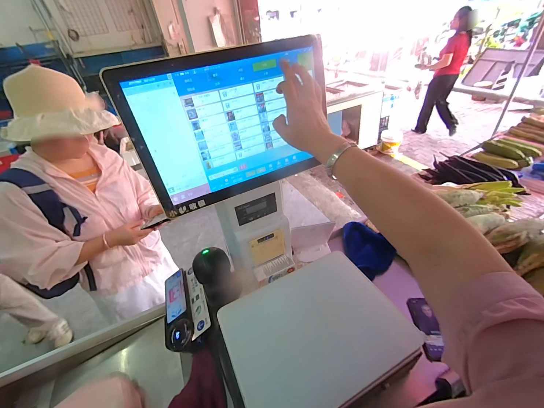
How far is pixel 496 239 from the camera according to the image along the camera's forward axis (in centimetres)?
66.4

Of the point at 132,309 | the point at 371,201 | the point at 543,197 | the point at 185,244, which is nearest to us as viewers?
the point at 371,201

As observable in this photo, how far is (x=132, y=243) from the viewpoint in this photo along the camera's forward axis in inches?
33.04

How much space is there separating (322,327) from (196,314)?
34.4 centimetres

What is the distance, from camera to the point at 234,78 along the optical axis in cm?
40.3

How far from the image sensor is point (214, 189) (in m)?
0.46

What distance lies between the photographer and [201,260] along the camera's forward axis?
2.018 feet

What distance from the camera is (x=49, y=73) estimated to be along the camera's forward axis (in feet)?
2.15

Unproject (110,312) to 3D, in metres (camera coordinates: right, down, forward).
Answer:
(-0.654, 0.439, 0.959)

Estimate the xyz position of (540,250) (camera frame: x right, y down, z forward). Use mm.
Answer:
(688, 118, 610)

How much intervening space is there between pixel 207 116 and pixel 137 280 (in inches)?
33.90

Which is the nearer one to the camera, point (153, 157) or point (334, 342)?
point (153, 157)

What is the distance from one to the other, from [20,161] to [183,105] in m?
0.71

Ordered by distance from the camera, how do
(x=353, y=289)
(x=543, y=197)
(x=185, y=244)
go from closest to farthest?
(x=353, y=289) → (x=543, y=197) → (x=185, y=244)

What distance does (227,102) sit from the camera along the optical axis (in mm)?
414

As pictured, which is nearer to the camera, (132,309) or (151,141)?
(151,141)

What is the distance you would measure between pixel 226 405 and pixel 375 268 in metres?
0.57

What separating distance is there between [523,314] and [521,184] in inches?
60.91

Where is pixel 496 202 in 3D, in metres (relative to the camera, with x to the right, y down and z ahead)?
(0.921, -0.007, 0.975)

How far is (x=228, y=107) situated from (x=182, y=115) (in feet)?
0.26

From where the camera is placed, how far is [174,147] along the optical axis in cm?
40.6

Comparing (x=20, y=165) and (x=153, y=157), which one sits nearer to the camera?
(x=153, y=157)

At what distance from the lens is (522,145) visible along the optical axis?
4.990 ft
